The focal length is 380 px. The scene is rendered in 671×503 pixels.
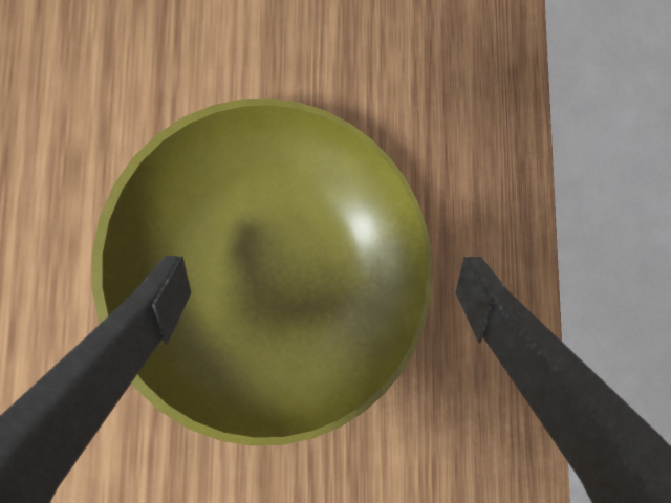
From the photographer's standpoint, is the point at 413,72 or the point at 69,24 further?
the point at 413,72

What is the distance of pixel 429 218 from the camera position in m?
0.226

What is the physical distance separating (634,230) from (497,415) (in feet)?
5.343

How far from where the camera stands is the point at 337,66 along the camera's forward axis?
21.0 cm

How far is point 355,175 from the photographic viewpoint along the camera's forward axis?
0.186m

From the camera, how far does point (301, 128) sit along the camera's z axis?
0.559 feet

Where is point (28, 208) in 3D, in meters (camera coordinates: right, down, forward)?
(-0.121, -0.017, 0.150)

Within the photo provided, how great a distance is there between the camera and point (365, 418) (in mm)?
199

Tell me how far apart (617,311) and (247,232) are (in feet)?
5.306

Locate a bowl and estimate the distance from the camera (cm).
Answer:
(269, 268), 18.2 cm

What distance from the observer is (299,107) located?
0.161 metres

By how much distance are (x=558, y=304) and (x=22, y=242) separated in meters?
0.300

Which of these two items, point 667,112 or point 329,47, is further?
point 667,112

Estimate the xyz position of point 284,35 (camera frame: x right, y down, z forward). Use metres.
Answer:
(-0.027, -0.113, 0.200)

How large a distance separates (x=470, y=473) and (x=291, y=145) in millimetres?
208

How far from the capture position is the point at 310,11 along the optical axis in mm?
207

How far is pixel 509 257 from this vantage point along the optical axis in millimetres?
248

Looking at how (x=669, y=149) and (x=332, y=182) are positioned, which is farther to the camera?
(x=669, y=149)
